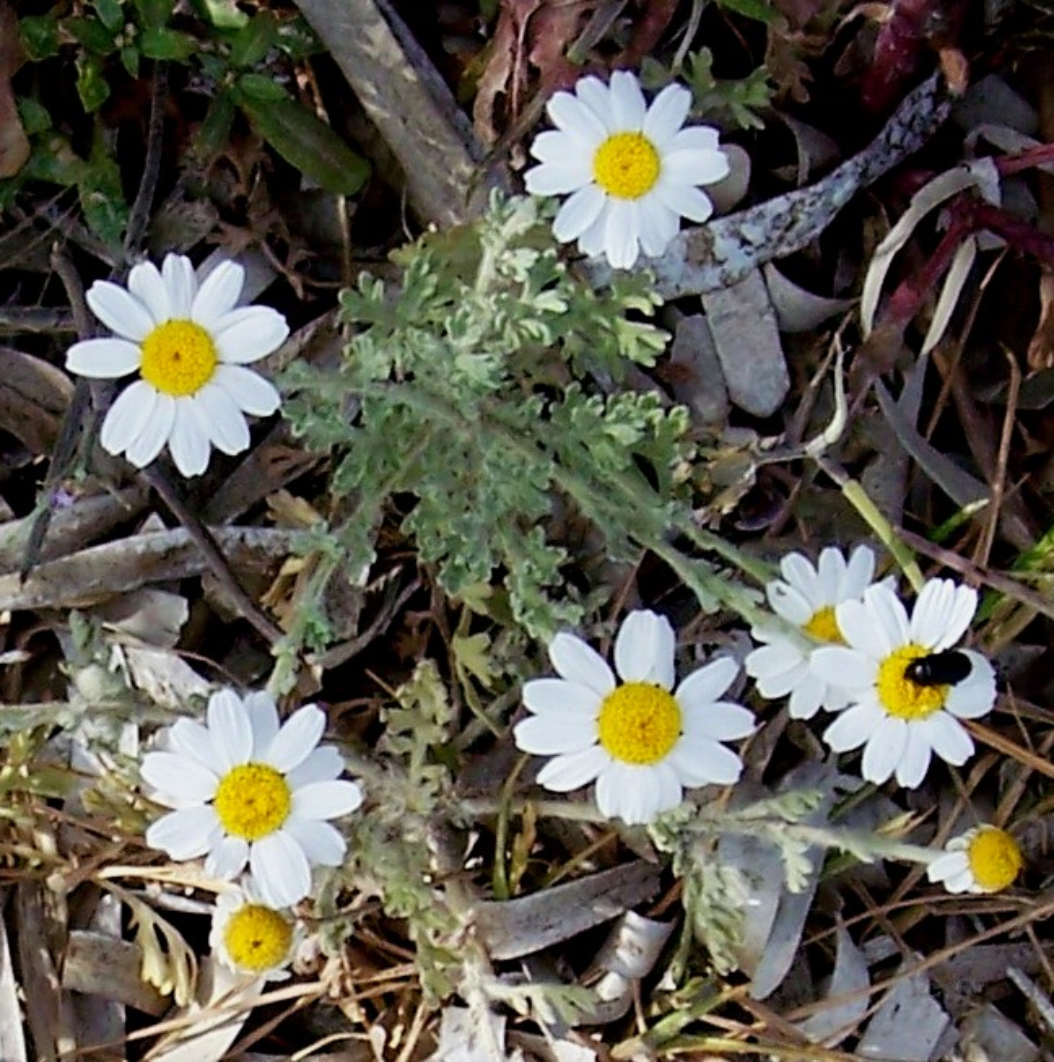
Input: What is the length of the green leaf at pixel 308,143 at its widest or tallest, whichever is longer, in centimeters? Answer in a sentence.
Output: The estimate for the length of the green leaf at pixel 308,143 is 2.2 cm.
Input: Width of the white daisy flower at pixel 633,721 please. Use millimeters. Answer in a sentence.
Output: The physical width of the white daisy flower at pixel 633,721 comes out to 28 mm.
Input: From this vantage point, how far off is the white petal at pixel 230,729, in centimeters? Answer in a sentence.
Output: The distance between the lens and the white petal at pixel 230,729 is 28.1 cm.
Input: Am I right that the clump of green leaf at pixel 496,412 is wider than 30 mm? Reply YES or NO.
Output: YES
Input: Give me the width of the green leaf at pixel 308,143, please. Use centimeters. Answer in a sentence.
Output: The width of the green leaf at pixel 308,143 is 0.7 cm.
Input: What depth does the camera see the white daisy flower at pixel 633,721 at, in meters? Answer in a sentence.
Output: The estimated depth of the white daisy flower at pixel 633,721 from the camera is 0.286 m.
